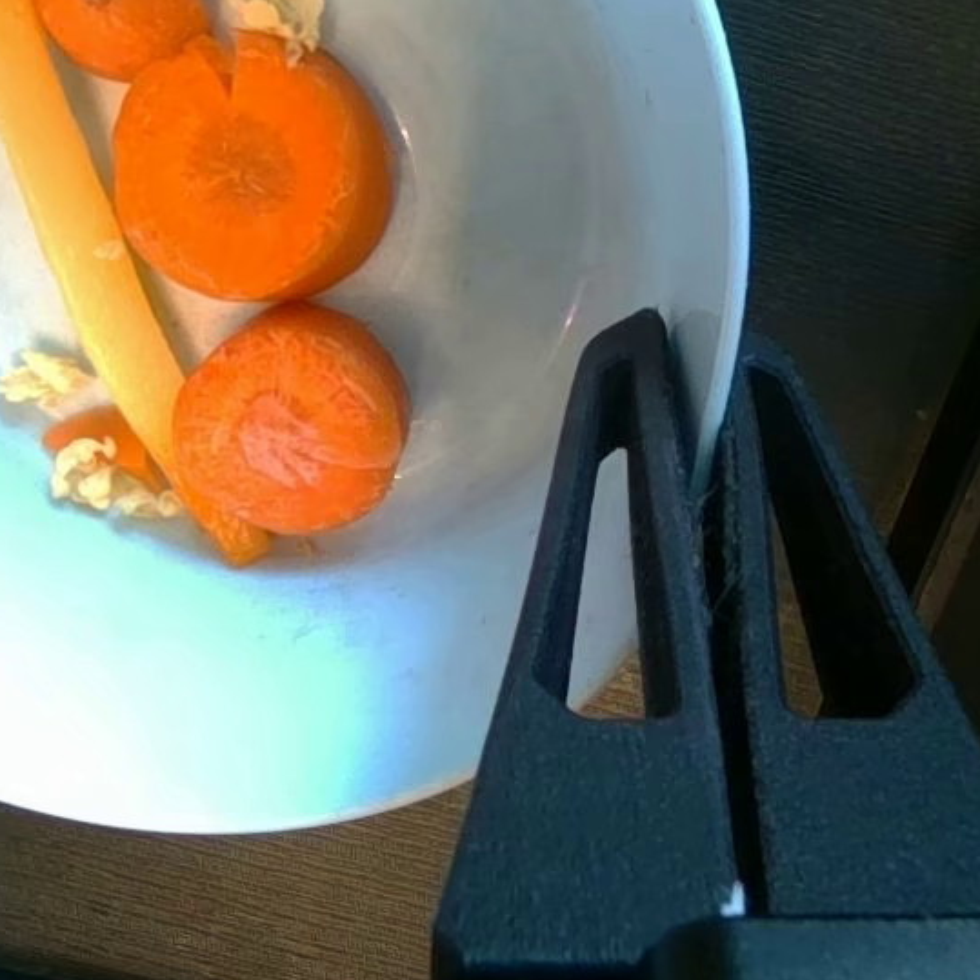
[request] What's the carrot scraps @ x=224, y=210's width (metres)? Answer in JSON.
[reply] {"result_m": 0.034}
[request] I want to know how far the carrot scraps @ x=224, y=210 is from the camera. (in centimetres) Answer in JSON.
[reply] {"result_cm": 14.3}
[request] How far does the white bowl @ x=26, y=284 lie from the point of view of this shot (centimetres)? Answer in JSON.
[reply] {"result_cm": 15.4}
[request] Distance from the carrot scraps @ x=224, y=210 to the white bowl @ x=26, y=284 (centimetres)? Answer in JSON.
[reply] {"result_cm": 3.2}
